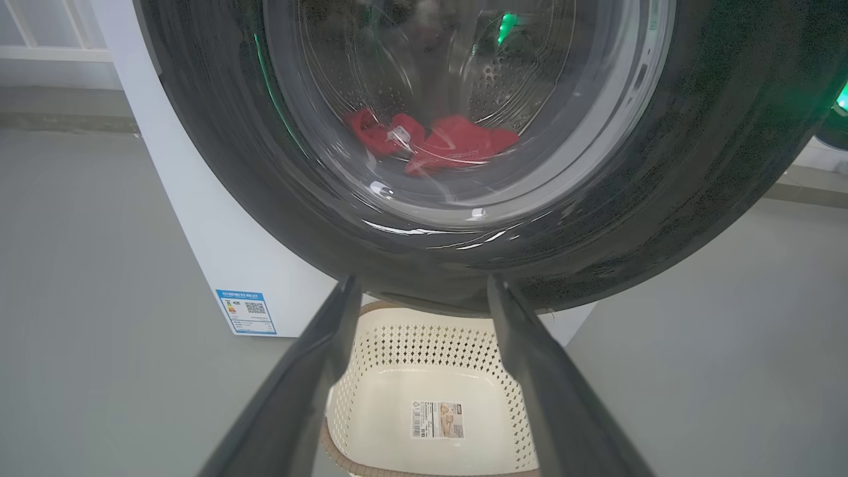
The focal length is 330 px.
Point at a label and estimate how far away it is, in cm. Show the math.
Pixel: (437, 415)
Opposite edges: (411, 420), (462, 420)
Size in pixels = 462 − 411 = 51 px
True size ≈ 8.0 cm
Distance = focal length × true size / size in pixels = 330 × 8.0 / 51 = 51.8 cm
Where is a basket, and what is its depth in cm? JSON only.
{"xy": [425, 356], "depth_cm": 55.4}
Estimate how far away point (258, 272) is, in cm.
43.3
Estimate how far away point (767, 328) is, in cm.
80.7
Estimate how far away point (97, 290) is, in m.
0.52
